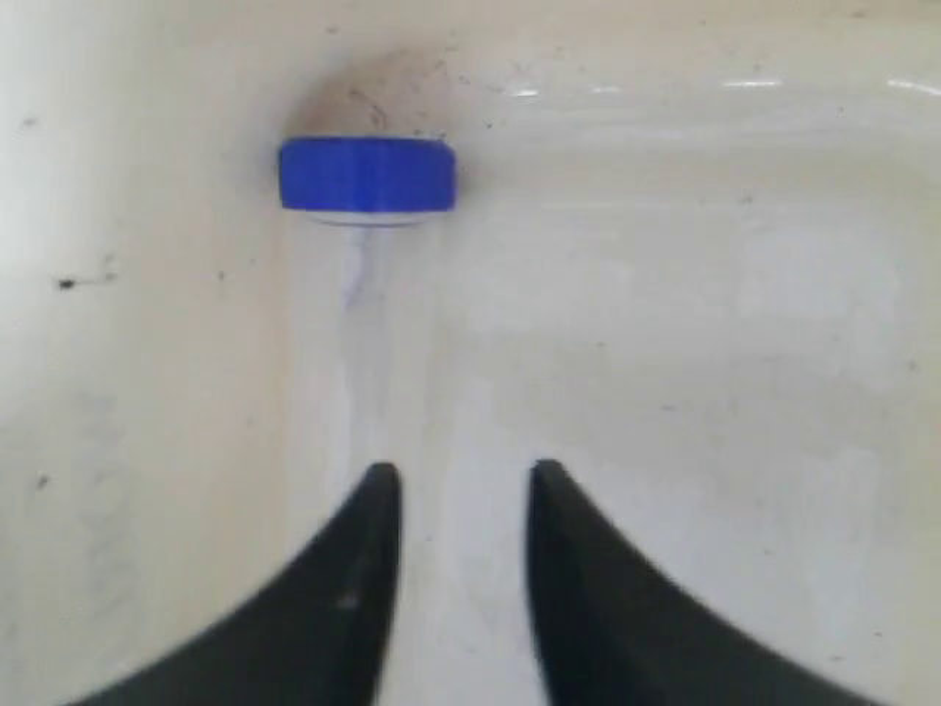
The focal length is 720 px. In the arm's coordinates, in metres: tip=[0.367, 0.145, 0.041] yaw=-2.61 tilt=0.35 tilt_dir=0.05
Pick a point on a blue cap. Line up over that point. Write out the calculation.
Blue cap: pixel (350, 175)
Going straight down, the gripper lands at: (511, 447)
Error right in the image: about -0.024 m
Error up in the image: about 0.055 m
Image right, in the arm's axes = (cos(yaw), sin(yaw)) = (cos(-2.61), sin(-2.61)) = (-0.862, -0.507)
Image up, in the arm's axes = (-sin(yaw), cos(yaw)) = (0.507, -0.862)
Move = error right * image right + error up * image up = -0.024 * (-0.862, -0.507) + 0.055 * (0.507, -0.862) = (0.049, -0.035) m
New position = tip + move = (0.367, 0.145) + (0.049, -0.035) = (0.416, 0.110) m
Distance to move = sqrt(0.049^2 + (-0.035)^2) = 0.060 m
Lined up to begin with (within 0.02 m)? 0.060 >= 0.02, so no
